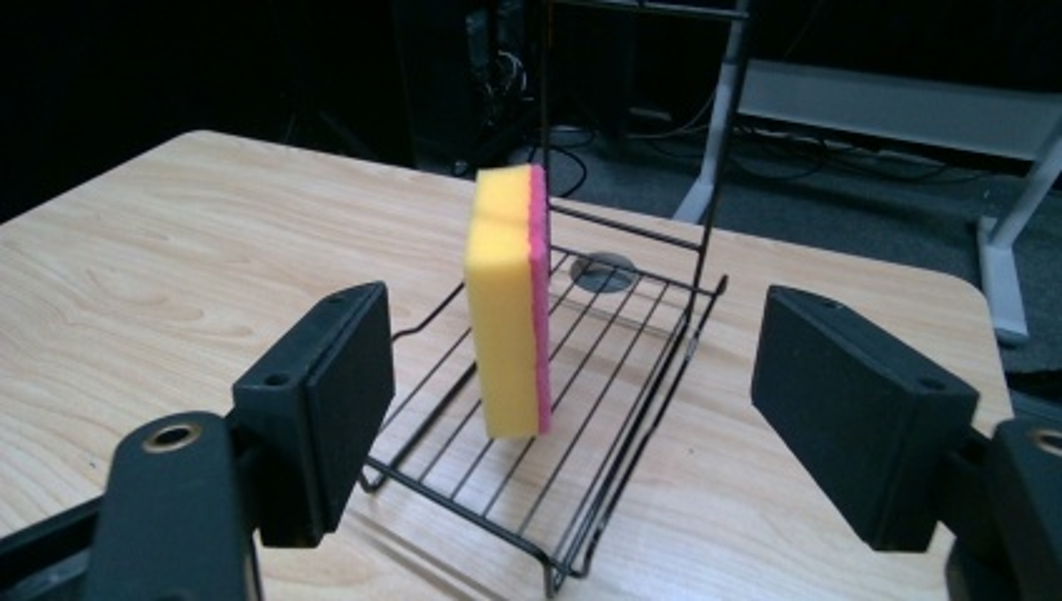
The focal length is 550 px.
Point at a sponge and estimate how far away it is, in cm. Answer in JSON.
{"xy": [507, 251], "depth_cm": 19.6}
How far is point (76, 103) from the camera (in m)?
1.010
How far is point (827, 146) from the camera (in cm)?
180.5
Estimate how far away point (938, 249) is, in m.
1.411
